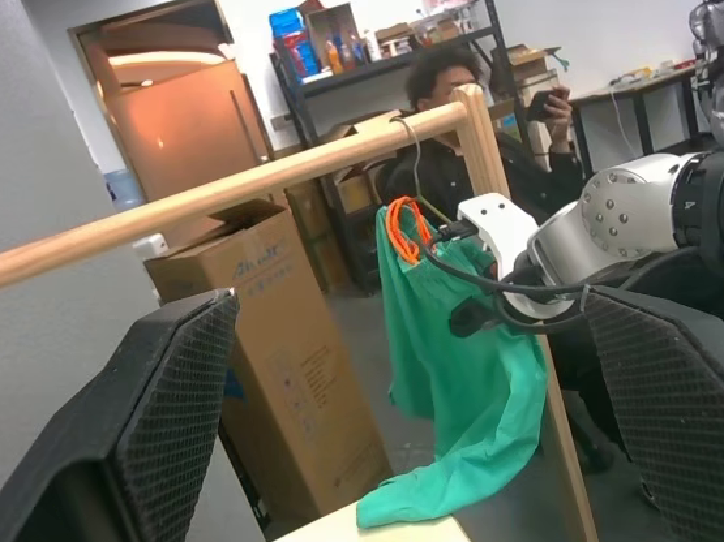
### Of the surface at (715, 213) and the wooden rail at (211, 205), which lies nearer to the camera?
Pretty sure it's the surface at (715, 213).

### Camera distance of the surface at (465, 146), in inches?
Roughly 20.3 inches from the viewpoint.

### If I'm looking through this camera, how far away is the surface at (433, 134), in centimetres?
I'd estimate 50.8 centimetres.

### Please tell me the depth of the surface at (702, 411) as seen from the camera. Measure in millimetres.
Roughly 69 millimetres.

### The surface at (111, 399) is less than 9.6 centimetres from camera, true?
Yes

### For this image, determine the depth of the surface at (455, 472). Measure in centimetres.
Somewhere near 45.6 centimetres.

